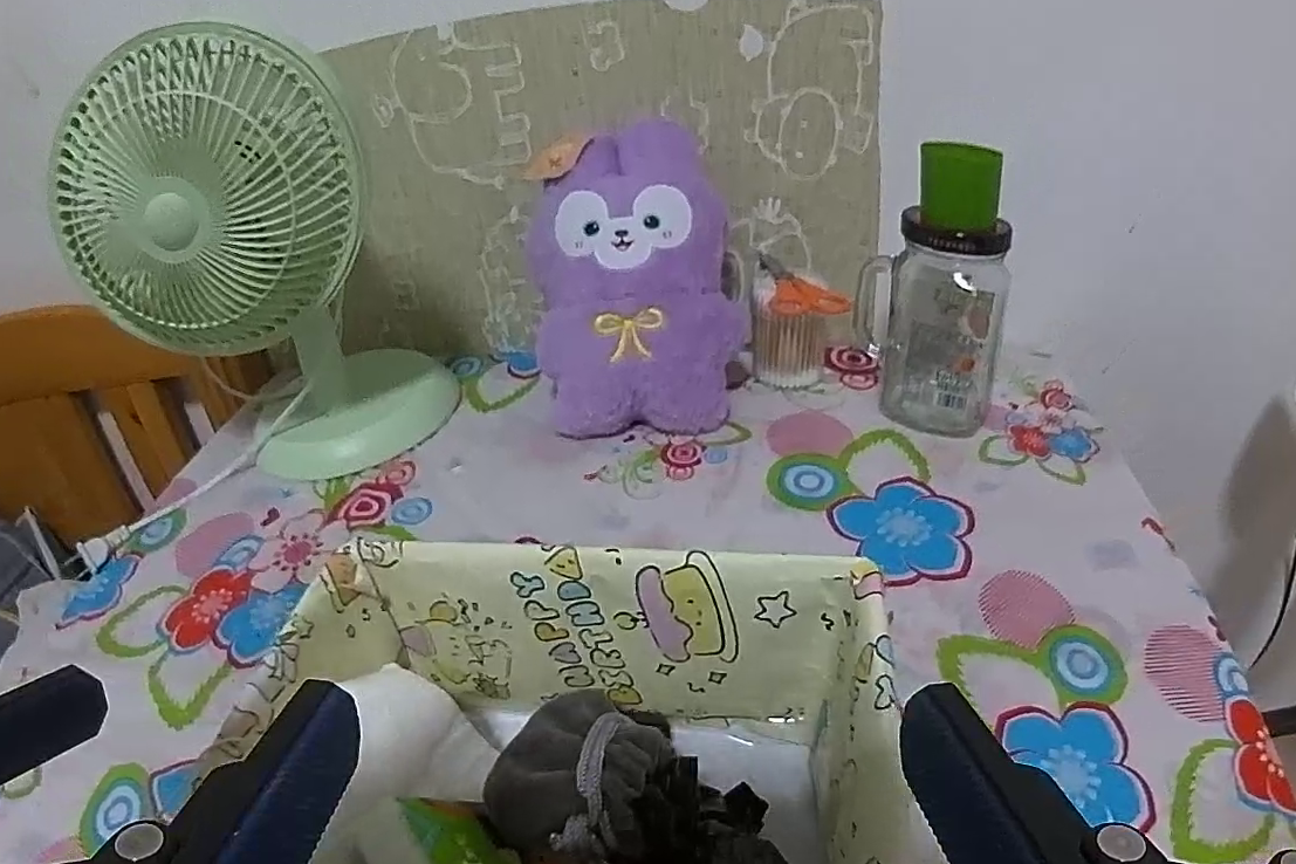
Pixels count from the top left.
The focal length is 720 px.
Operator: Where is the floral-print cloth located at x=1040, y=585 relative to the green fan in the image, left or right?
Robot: right
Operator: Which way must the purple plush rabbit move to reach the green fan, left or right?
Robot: left
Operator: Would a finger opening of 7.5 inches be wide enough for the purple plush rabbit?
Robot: Yes
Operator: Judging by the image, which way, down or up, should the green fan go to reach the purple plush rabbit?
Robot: down
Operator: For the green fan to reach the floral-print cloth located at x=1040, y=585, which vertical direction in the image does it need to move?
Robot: down
